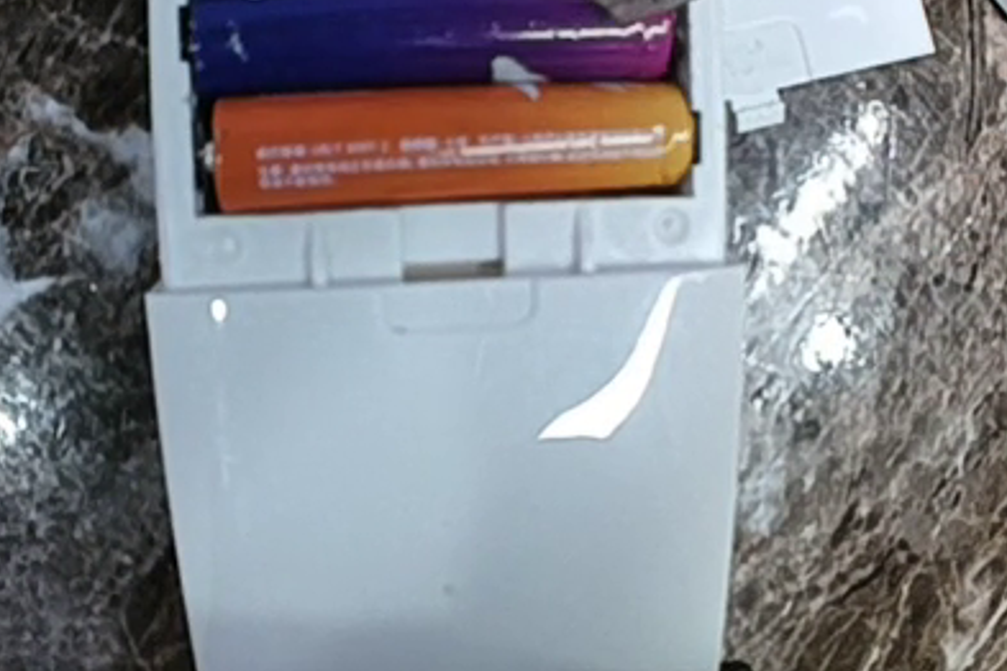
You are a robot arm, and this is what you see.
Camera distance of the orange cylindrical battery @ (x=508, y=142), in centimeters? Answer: approximately 7.5 centimeters
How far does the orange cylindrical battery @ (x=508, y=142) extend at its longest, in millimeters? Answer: approximately 42 millimeters
